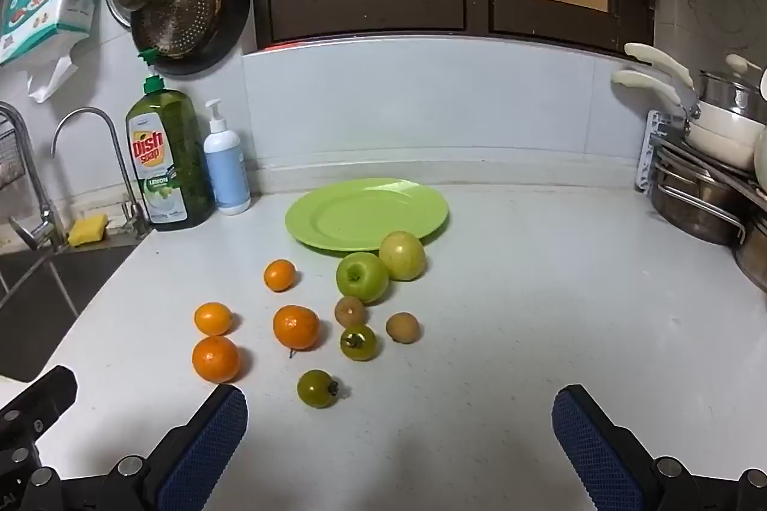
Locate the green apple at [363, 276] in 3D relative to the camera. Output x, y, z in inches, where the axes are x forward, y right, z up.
(13.6, -1.3, 0.0)

